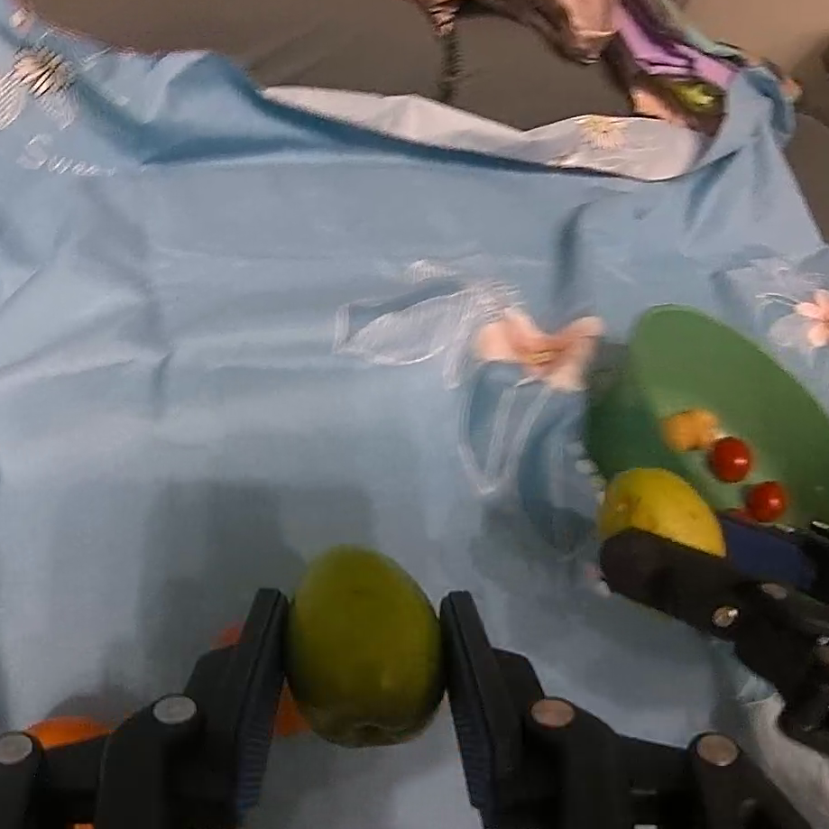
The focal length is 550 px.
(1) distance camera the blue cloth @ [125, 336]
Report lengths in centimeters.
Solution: ~22.7 cm
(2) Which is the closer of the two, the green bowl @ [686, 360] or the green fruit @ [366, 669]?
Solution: The green fruit
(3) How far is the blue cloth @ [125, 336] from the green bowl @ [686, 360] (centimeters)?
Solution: ~32.6 cm
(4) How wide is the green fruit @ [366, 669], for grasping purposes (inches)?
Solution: ~1.2 in
